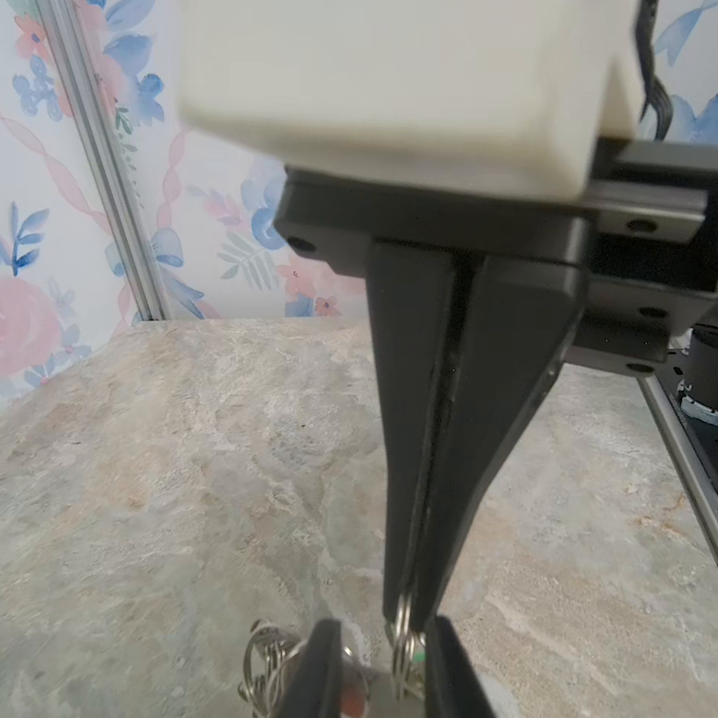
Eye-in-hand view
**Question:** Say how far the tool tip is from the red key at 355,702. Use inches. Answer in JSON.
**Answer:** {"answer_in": 0.4}

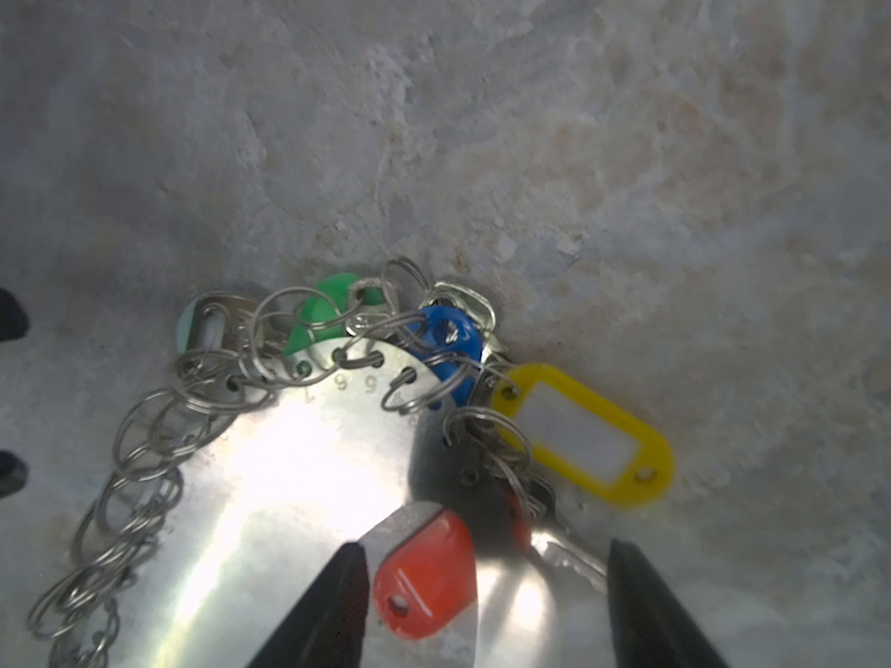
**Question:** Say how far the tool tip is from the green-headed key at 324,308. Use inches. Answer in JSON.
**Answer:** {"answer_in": 2.8}

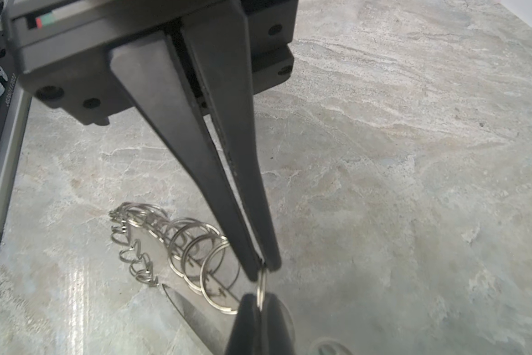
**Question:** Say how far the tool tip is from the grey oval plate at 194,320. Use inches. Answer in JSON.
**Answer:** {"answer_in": 5.8}

